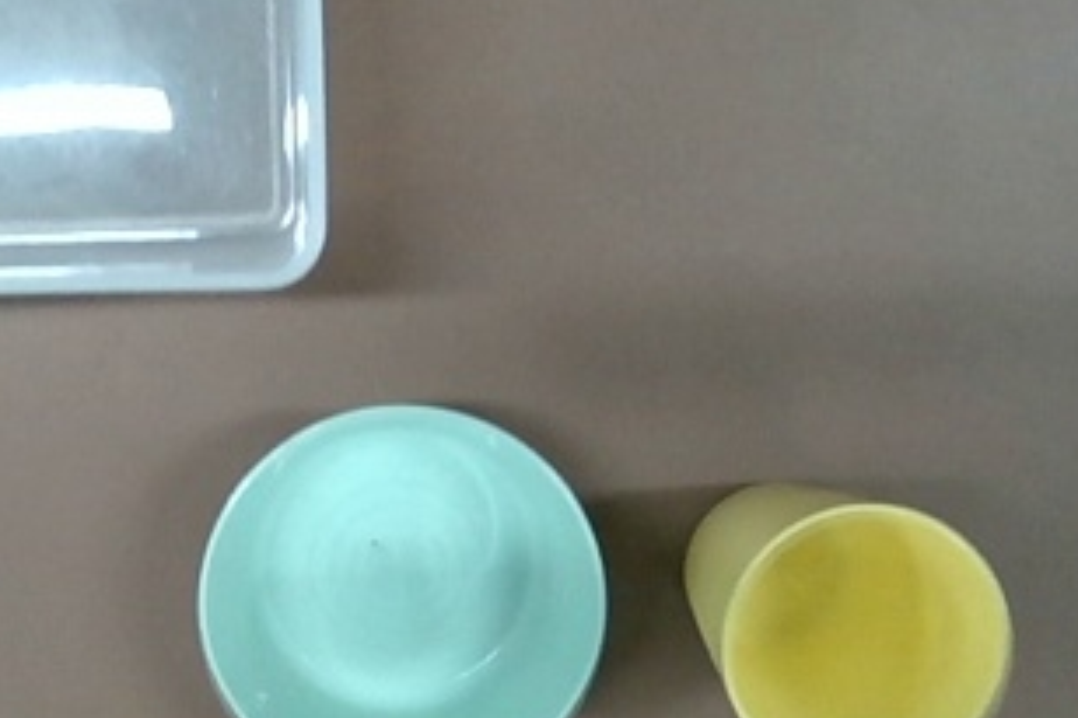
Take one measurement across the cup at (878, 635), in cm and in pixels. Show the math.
True span ≈ 8.0 cm
Edges: (705, 635), (1009, 635)
Span in pixels = 1009 - 705 = 304 px
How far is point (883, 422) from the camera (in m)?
0.435
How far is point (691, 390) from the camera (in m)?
0.434
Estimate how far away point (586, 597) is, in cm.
41.8
